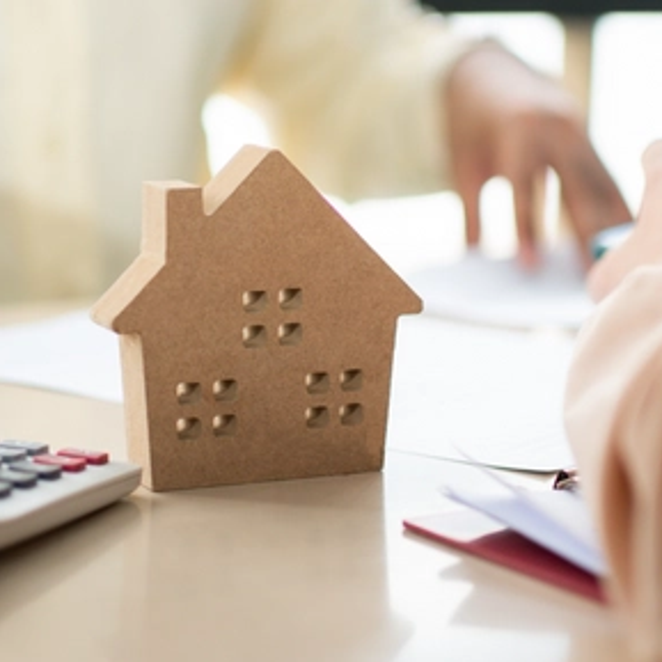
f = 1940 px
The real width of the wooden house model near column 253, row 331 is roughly 10.6 cm.
